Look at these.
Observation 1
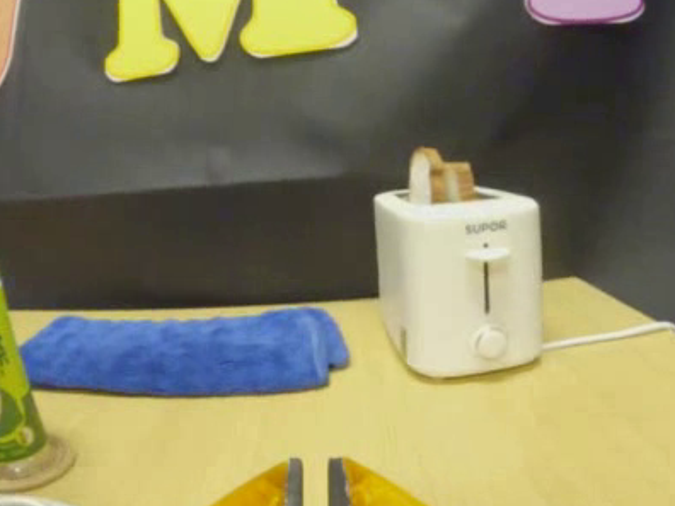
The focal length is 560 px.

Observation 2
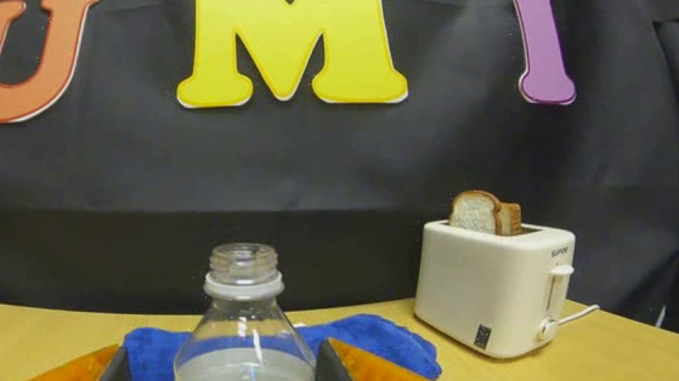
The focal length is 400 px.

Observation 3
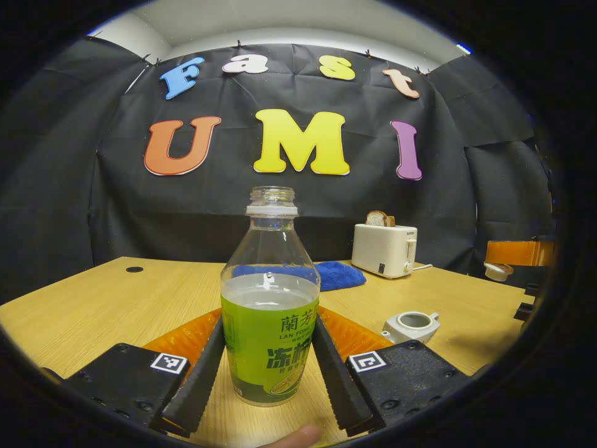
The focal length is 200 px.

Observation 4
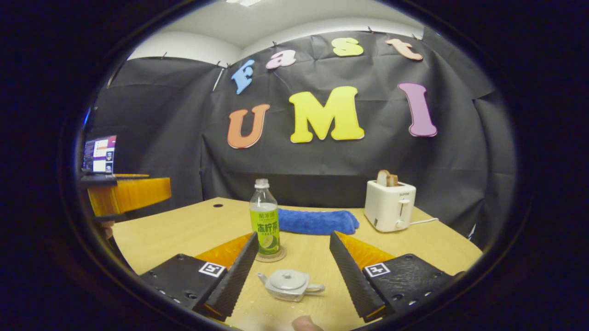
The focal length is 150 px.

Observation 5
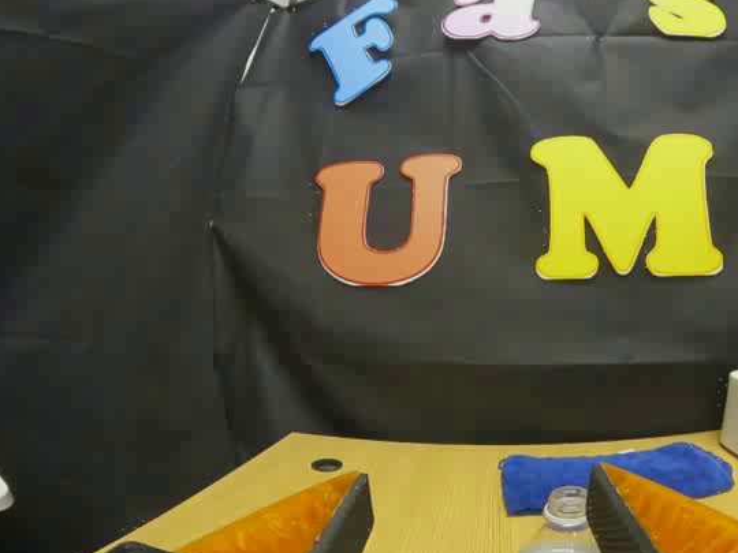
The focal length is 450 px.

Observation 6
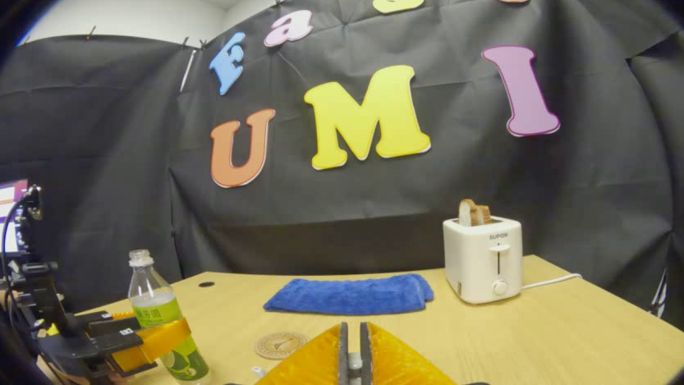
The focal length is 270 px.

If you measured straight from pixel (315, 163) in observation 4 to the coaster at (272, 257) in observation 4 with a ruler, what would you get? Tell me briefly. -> About 50.8 centimetres, straight-line.
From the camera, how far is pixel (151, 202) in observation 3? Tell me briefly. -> Depth: 52.6 centimetres.
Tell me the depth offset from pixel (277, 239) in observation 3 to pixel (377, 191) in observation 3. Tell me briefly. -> Close to 57.3 centimetres.
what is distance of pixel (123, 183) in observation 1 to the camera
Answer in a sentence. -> It's 72.2 centimetres away.
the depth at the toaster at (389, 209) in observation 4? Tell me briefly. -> Close to 36.8 centimetres.
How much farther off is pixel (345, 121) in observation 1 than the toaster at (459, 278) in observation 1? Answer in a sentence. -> Pixel (345, 121) in observation 1 is farther by 22.3 centimetres.
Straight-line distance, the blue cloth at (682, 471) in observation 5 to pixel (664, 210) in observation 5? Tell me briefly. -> Roughly 48.0 centimetres in a straight line.
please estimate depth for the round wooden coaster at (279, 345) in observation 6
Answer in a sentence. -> Its depth is about 36.4 centimetres.
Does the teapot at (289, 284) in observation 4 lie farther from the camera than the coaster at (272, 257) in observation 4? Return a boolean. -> False
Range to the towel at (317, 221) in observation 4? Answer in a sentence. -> It's roughly 52.5 centimetres from the lens.
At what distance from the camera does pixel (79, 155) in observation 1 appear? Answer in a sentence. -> It's about 72.6 centimetres away.
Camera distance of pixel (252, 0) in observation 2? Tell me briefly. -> Close to 48.2 centimetres.
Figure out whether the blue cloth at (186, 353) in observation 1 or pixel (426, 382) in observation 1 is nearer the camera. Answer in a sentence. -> Pixel (426, 382) in observation 1 is closer.
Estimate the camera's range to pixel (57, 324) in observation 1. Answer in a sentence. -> It's roughly 65.6 centimetres from the lens.
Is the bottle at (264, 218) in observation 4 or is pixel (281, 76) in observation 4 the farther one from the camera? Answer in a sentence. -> Pixel (281, 76) in observation 4 is further away.
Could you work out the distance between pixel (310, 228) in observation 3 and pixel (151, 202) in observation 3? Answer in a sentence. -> I'd say 55.0 centimetres.
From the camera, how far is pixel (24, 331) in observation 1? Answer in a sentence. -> I'd estimate 68.3 centimetres.
